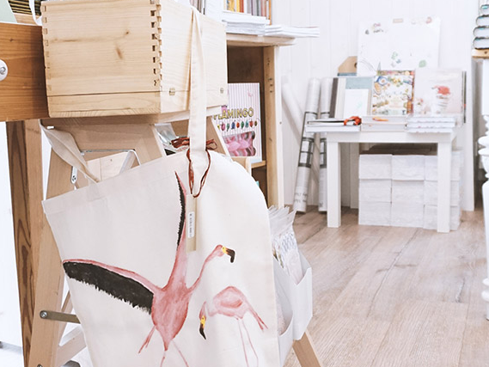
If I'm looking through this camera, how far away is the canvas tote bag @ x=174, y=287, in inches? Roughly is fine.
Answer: Roughly 56 inches from the viewpoint.
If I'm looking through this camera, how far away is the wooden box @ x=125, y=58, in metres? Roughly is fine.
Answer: About 1.35 metres from the camera.
